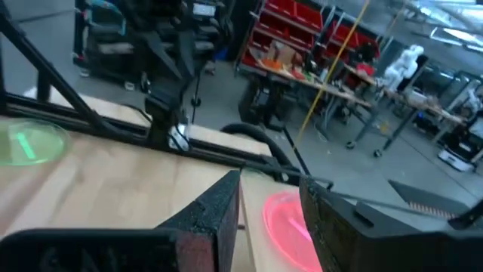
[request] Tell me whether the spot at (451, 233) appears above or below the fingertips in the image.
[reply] In the image, the spot at (451, 233) is below the fingertips.
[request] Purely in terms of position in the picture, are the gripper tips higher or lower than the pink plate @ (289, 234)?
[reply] The gripper tips are higher in the picture.
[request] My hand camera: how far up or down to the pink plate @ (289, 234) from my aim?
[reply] Looking through the wrist camera, the vertical separation between the gripper's forward line and the pink plate is 8 inches down.
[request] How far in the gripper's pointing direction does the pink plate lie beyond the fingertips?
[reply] To be level with the pink plate, the gripper must still advance 8 inches.
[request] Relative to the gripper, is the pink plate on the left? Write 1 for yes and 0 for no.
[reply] 0
